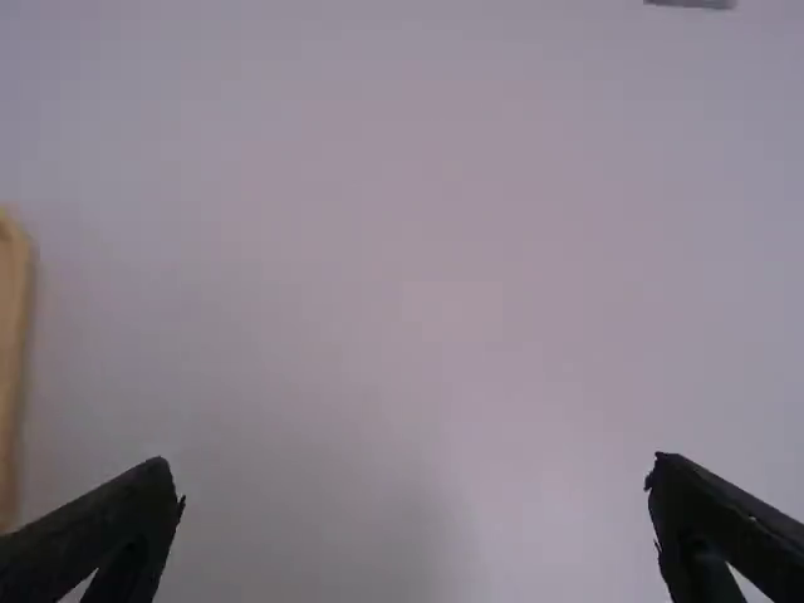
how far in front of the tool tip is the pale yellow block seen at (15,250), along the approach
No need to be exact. 9 cm
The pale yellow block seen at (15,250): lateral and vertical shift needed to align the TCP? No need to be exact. left by 14 cm; up by 2 cm
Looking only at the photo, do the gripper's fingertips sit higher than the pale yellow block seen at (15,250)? no
